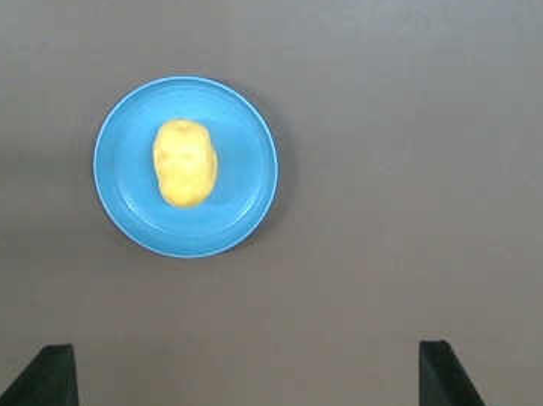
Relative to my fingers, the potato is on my left.
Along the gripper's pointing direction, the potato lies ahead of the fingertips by 41.9 centimeters.
